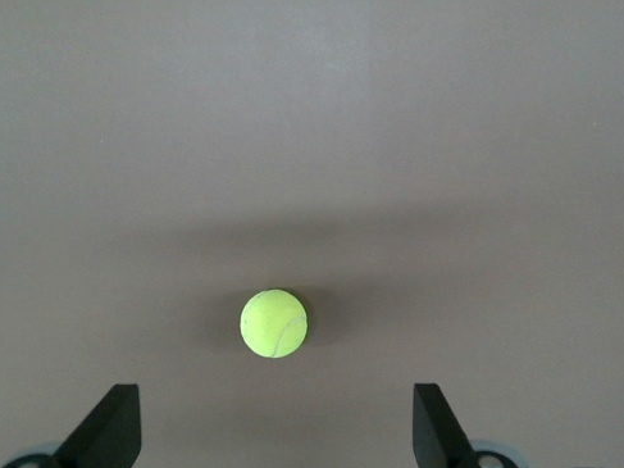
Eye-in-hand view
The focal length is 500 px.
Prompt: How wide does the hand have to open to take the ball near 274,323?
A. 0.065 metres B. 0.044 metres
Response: A

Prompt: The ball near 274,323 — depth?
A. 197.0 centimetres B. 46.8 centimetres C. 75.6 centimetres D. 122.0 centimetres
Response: B

